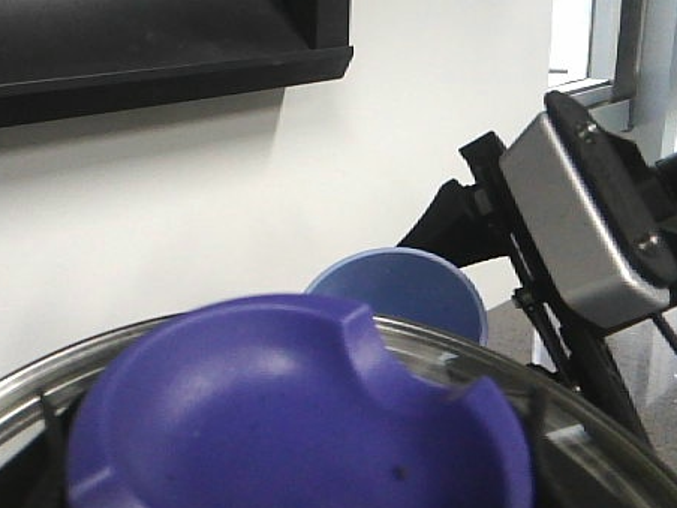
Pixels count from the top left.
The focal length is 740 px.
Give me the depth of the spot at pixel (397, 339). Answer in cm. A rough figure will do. 20
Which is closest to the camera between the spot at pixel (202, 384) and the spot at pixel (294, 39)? spot at pixel (202, 384)
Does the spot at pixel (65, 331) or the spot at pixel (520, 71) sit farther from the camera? spot at pixel (520, 71)
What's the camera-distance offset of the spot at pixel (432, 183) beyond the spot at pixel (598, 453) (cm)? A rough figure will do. 64
